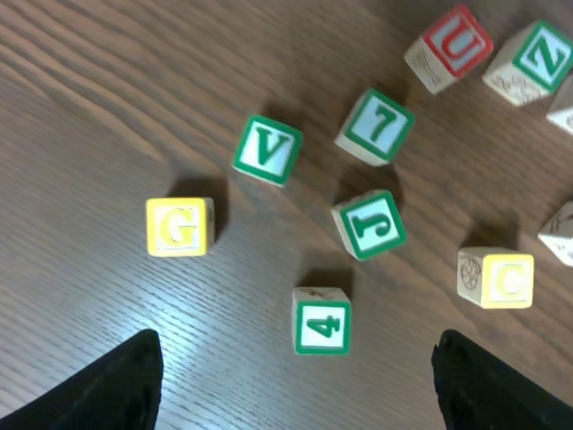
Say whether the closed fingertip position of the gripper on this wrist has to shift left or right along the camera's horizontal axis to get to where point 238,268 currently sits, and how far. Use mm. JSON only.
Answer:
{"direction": "left", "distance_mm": 31}

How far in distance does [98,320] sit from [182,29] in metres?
0.181

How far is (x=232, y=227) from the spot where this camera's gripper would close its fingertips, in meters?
0.147

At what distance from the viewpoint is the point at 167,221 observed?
204 mm

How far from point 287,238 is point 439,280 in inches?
3.94

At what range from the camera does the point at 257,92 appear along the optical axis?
9.17 inches

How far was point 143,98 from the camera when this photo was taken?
231 millimetres

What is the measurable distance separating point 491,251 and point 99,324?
23.8 centimetres

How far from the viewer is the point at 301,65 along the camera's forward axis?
0.233 m

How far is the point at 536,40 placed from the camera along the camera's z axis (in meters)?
0.207

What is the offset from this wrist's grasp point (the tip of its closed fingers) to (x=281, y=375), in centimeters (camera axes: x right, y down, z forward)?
(-0.4, 6.6, 14.6)

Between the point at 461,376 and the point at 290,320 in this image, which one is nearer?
the point at 461,376

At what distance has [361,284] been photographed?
0.240m

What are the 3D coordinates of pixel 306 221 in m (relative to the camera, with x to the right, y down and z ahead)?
(0.012, 0.004, 0.237)

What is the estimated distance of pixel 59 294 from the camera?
0.768 feet

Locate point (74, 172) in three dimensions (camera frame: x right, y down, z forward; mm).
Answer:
(-125, -25, 231)

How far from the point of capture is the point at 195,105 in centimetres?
23.2

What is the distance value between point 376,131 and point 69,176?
179 millimetres

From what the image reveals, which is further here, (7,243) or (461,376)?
(7,243)

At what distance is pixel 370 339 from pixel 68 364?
186 millimetres

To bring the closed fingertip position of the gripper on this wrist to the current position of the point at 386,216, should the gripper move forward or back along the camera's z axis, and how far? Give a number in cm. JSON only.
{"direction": "forward", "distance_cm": 11.3}

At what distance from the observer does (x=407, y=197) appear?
9.40 inches

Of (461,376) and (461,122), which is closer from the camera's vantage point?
(461,376)

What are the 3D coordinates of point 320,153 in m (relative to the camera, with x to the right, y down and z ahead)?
(0.021, -0.037, 0.236)

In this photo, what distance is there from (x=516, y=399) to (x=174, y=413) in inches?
8.97
